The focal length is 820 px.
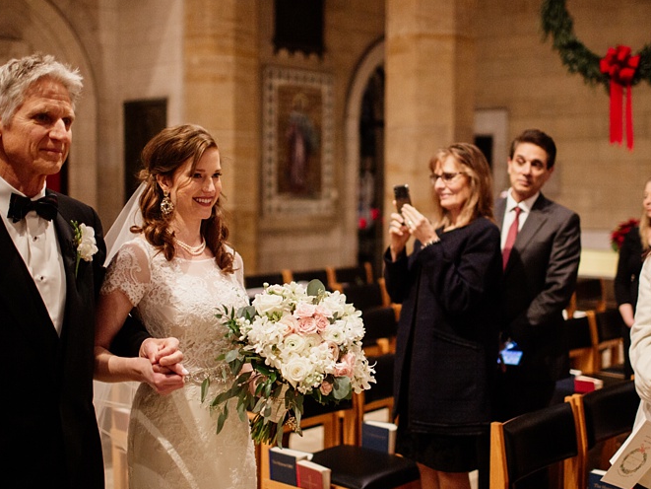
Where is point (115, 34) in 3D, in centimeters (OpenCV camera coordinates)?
(-229, -230, 911)

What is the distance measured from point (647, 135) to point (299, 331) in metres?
8.96

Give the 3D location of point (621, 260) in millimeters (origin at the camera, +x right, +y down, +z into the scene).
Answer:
(1838, 101, 4975)

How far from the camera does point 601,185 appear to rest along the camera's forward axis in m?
10.4

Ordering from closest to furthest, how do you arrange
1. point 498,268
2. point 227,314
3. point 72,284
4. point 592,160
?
1. point 72,284
2. point 227,314
3. point 498,268
4. point 592,160

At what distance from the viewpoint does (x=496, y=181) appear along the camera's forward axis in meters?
11.3

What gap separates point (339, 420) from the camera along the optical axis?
435 cm

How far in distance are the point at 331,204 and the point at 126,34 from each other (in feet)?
9.77

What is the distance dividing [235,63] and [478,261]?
18.9 ft

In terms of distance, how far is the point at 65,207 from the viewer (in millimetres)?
2111

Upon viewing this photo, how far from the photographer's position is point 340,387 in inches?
88.9

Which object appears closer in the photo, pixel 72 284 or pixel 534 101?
pixel 72 284

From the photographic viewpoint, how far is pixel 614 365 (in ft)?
20.8

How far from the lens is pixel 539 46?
10.9 m

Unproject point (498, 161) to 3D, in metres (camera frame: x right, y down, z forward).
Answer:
(2.44, -1.17, 11.38)

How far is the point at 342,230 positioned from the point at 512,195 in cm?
641

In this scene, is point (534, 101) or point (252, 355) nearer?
point (252, 355)

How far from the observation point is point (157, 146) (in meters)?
2.43

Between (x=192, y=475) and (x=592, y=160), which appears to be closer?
(x=192, y=475)

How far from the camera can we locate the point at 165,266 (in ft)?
7.85

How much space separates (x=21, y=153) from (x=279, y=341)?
79 cm

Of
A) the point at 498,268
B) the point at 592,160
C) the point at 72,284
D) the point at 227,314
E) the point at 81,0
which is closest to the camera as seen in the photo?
the point at 72,284

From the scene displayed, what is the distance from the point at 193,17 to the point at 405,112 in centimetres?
280
